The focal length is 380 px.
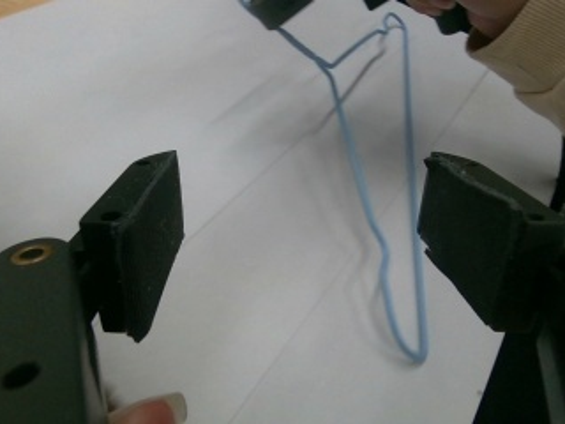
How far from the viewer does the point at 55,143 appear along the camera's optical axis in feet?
0.920

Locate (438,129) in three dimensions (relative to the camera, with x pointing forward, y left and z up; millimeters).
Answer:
(360, -146, 77)

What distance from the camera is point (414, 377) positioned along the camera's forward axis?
22.6 centimetres

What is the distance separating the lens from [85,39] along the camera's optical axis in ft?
1.169

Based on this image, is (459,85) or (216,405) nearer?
(216,405)

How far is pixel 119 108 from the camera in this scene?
311 mm

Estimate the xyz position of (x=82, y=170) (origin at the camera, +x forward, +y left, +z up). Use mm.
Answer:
(271, 144, 30)

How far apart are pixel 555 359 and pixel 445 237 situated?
0.037 meters

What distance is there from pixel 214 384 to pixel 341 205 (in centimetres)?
15.3

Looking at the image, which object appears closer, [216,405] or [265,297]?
[216,405]

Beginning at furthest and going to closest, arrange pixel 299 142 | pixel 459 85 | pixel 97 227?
pixel 459 85, pixel 299 142, pixel 97 227

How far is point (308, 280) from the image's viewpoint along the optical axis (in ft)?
0.824

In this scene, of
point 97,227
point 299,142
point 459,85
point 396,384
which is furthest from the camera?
point 459,85

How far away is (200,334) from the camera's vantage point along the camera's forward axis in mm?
219

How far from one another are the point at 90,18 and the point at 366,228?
0.341 meters

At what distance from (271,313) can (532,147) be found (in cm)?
30.4

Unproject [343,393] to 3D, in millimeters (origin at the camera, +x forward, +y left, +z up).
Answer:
(214, -34, -101)

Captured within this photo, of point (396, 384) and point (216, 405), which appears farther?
point (396, 384)

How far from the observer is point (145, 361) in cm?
20.6

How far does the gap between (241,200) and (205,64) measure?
6.44 inches

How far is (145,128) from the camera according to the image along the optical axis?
0.304m

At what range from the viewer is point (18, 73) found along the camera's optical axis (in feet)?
1.037
